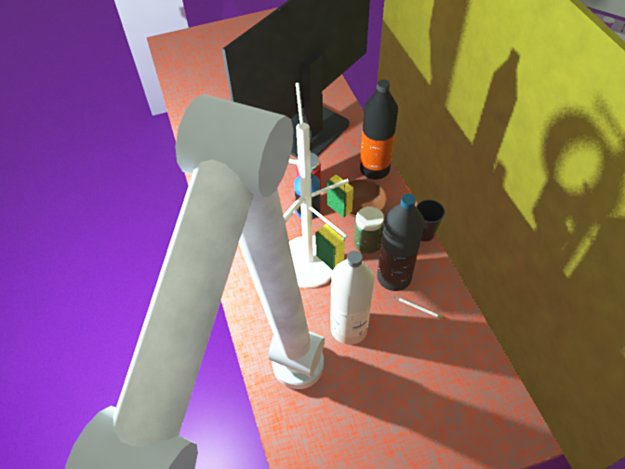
Which lies at a shorter distance from the camera: pixel x=244, y=420 or the monitor at x=301, y=57? Return JSON.
=> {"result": "monitor at x=301, y=57"}
what depth is the bottle at x=400, y=245 at
(Unit: m) Return JSON.
=> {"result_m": 1.27}
The sponge at x=339, y=196 — depth? (Unit: m) Return JSON.
=> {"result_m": 1.34}
Need depth of the cup at x=431, y=214 from the camera. (Unit: m) Return JSON.
=> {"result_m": 1.50}
how far away is pixel x=316, y=169 from the camera in this shot
(Unit: m) Return JSON.
=> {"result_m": 1.54}
How far does the camera sit from pixel x=160, y=334? (Unit: m) Return JSON.
=> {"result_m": 0.56}
More than 0.5 m between the camera and pixel x=395, y=230? Return JSON.
=> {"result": true}
depth of pixel x=551, y=280
(Unit: m) Return JSON.
=> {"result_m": 1.72}
